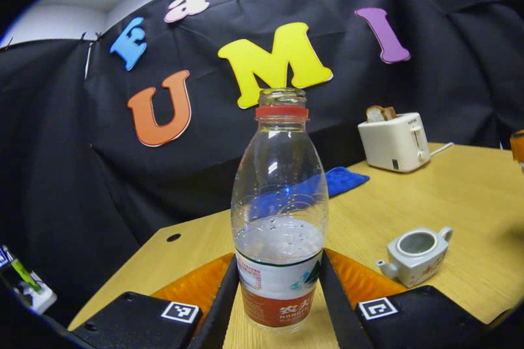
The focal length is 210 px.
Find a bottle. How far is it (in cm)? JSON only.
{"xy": [279, 187], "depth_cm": 10.0}
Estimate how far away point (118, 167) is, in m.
0.675
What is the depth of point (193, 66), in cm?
63.8
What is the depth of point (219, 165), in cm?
66.8
